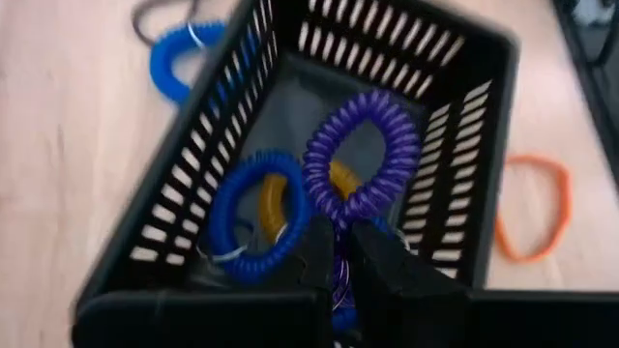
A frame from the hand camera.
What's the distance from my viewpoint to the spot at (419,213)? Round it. 14 cm from the camera.
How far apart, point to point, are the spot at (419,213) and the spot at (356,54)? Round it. Approximately 9 cm.
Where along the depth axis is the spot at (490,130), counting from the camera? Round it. Depth: 12 cm.
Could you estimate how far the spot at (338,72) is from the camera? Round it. About 17 cm.
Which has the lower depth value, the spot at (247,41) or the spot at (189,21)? The spot at (247,41) is nearer.
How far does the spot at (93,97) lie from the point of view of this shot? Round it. Approximately 15 cm.
